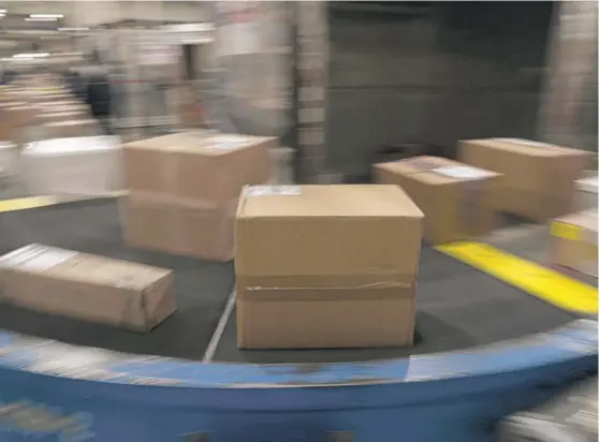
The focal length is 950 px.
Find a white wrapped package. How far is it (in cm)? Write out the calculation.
Pixel: (73, 166)
Endpoints: (22, 167), (120, 164)
Size in the image = sqrt((120 - 22)**2 + (167 - 164)**2) = 98 px
True size ~ 32.5 cm
Distance from the camera = focal length * true size / size in the image = 950 * 32.5 / 98 = 315.1 cm
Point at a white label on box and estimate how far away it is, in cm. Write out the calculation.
Pixel: (463, 172)
Endpoints: (433, 170), (492, 174)
Size in the image = sqrt((492 - 433)**2 + (174 - 170)**2) = 59 px
True size ~ 15.3 cm
Distance from the camera = focal length * true size / size in the image = 950 * 15.3 / 59 = 246.4 cm
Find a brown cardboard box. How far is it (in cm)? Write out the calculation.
Pixel: (325, 266)
Endpoints: (235, 273), (418, 260)
Size in the image = sqrt((418 - 235)**2 + (273 - 260)**2) = 183 px
True size ~ 35.5 cm
Distance from the camera = focal length * true size / size in the image = 950 * 35.5 / 183 = 184.3 cm
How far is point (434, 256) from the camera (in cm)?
235.7
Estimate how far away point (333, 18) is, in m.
2.55
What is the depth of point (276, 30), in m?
2.44
